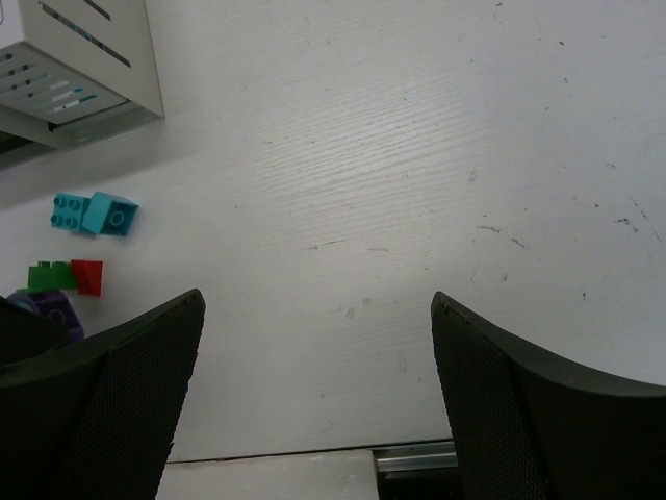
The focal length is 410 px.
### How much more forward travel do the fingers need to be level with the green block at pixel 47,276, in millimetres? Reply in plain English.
The approach depth from the fingertips to the green block at pixel 47,276 is about 122 mm.

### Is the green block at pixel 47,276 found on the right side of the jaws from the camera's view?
No.

